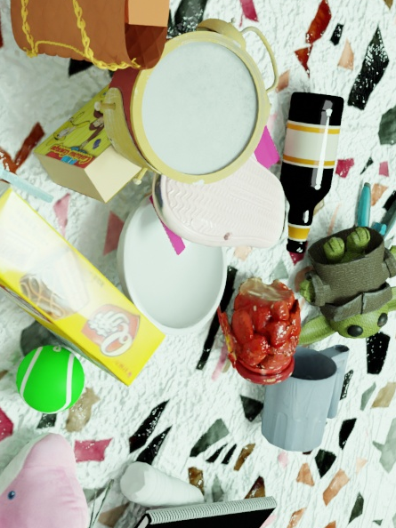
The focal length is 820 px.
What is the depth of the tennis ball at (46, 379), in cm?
78.4
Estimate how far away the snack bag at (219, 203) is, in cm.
85.1
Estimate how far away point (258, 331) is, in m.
0.886
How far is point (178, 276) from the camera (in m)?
0.814
